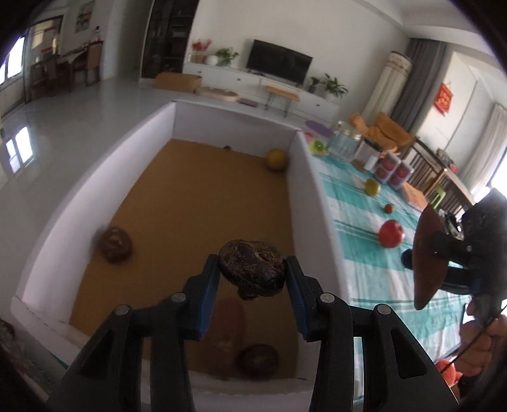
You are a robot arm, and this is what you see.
Horizontally speaking, is the yellow-green fruit located at column 277, row 160 between the yellow fruit located at column 372, row 188 and the left edge of the image?
[a] yes [b] no
=> [a]
If this photo were mirrored horizontally, which would appear on the left, the red apple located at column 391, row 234 or the yellow-green fruit located at column 277, row 160?
[a] the red apple [b] the yellow-green fruit
=> [a]
Which way should the striped teal cloth located at column 377, row 278 slide to get farther from the centre of the photo, left or right?
[a] right [b] left
=> [a]
Is the yellow fruit located at column 372, row 188 farther from the right or left edge of the photo?
[a] left [b] right
=> [a]
After applying np.flipud to the image, which would appear lower, the yellow-green fruit located at column 277, row 160 or the red apple?
[a] the yellow-green fruit [b] the red apple
=> [a]
I want a half-size crop that excludes the red apple. Which half do I discard, left or right?
[a] left [b] right
=> [b]
